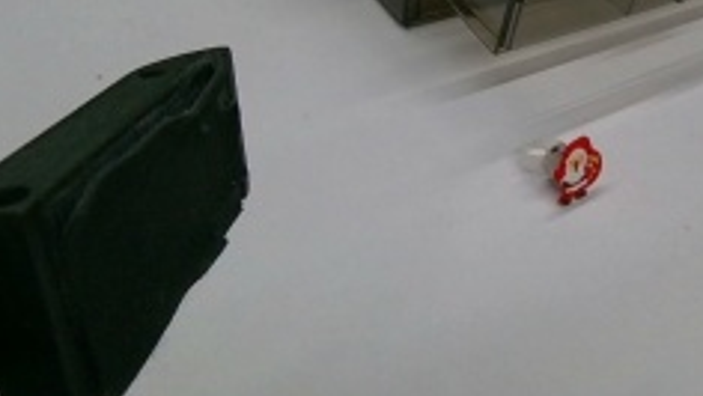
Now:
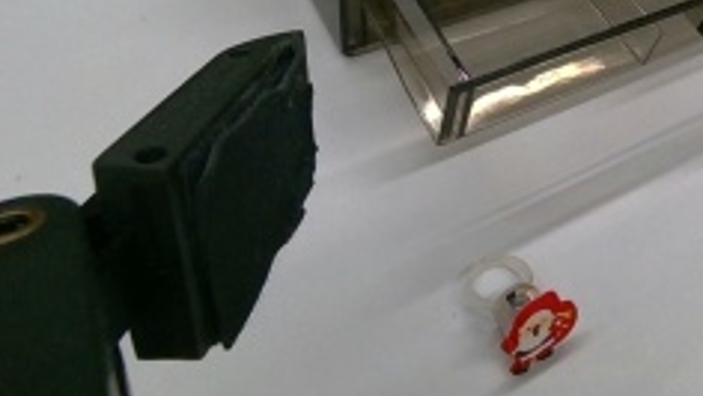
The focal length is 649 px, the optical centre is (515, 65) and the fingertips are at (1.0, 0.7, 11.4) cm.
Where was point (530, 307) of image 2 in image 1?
[571, 146]
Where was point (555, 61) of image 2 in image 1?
out of view
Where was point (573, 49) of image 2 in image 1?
out of view
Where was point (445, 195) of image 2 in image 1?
[493, 108]
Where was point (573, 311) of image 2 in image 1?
[599, 160]
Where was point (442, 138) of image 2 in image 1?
[499, 46]
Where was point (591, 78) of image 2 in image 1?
[592, 23]
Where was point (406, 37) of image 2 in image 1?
out of view
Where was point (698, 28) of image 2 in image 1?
out of view
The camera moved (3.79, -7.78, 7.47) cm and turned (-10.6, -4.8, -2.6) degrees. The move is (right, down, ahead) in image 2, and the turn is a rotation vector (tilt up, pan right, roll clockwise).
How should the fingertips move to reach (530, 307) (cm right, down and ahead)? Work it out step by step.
Same point in image 1: (571, 146)
Lens distortion: small
With the camera's turn undone = (571, 146) rotated by (10.6, 4.8, 2.6) degrees = (625, 29)
Parallax in y = 29 - 307 = -278 px
Pixels from centre = 29 - 65 = -36 px
Depth = (focal length × move down - pixels from centre × move ahead) / parallax = (649 × (-7.78) - (-36) × 7.47) / (-278) = (-5049.22 - (-268.92)) / (-278) = -4780.3 / (-278) = 17.2 cm
Right of the camera = (x - centre x) × depth / focal length = (530 - 515) × 17.2 / 649 = 0.4 cm
Down from the camera = (y - centre y) × depth / focal length = (307 - 65) × 17.2 / 649 = 6.4 cm
Offset = (right, down, depth) - fingertips = (0.4, 6.4, 17.2) - (1.0, 0.7, 11.4) = (-0.6, 5.7, 5.8) cm
Between the fingers? no
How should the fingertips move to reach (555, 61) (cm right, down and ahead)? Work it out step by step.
Same point in image 1: out of view, so can't triangulate
Depth by eye ≈ 18.5 cm
Right of the camera = (x - centre x) × depth / focal length = (555 - 515) × 18.5 / 649 = 1.1 cm
Down from the camera = (y - centre y) × depth / focal length = (61 - 65) × 18.5 / 649 = -0.1 cm
Offset = (right, down, depth) - fingertips = (1.1, -0.1, 18.5) - (1.0, 0.7, 11.4) = (0.1, -0.8, 7.1) cm
Between the fingers? no
